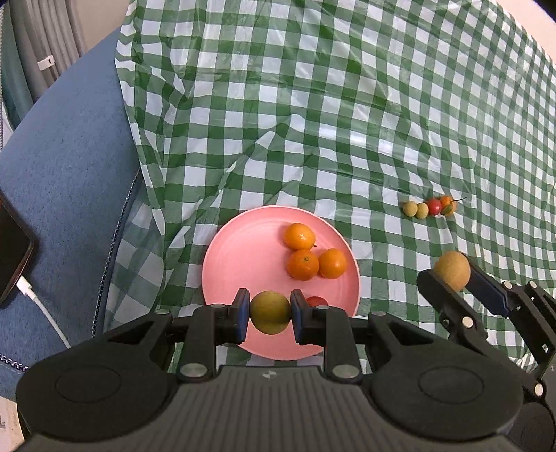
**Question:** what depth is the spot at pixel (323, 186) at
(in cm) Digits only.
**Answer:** 40

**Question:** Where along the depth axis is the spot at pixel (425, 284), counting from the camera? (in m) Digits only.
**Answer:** 0.14

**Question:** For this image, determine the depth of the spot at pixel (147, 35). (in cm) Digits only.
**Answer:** 30

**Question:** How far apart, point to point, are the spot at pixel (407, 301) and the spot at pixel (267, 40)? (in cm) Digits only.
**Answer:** 50

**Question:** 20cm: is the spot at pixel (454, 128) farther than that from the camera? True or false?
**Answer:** True

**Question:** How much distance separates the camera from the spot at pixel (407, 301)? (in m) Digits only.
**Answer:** 0.33

